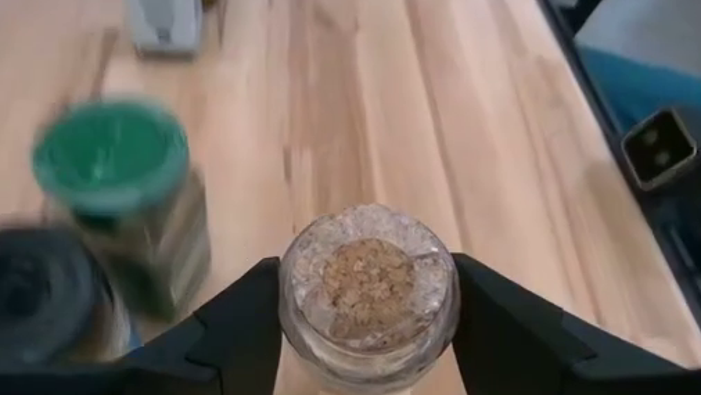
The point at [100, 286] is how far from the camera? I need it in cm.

11.5 cm

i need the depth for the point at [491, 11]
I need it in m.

0.418 m

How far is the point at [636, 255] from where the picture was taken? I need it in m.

0.294 m

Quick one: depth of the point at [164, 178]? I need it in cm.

13.0 cm

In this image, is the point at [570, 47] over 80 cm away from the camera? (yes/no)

No

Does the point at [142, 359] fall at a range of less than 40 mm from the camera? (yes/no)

No

